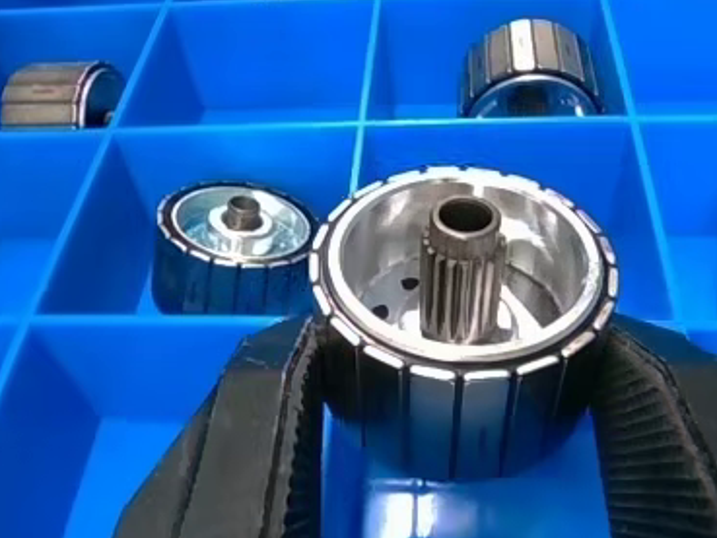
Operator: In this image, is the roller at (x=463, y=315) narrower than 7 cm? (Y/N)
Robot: Y
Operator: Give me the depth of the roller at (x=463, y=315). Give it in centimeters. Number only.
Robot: 9
